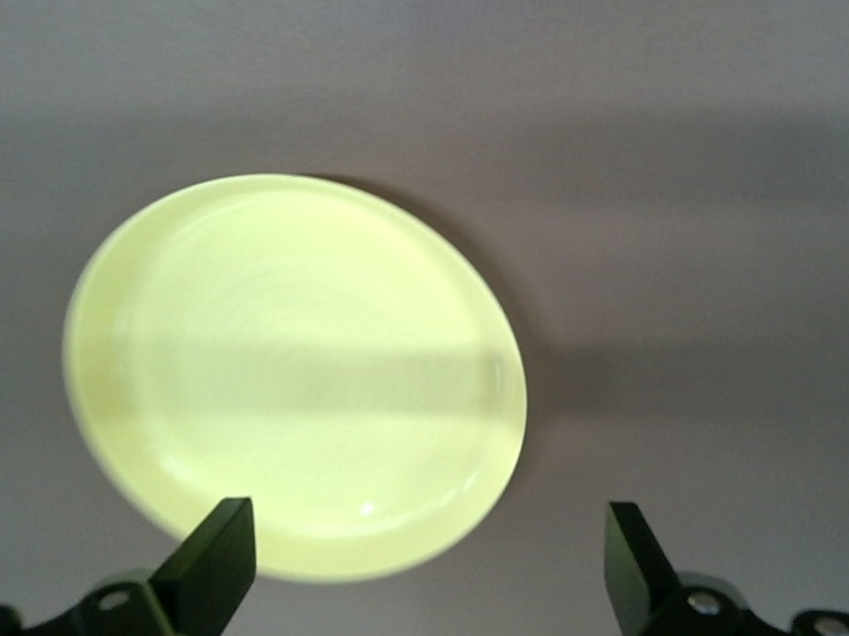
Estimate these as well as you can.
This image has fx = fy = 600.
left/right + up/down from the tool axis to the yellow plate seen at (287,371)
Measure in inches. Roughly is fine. left by 3 inches, up by 1 inch
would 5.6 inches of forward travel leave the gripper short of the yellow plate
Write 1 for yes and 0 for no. 0
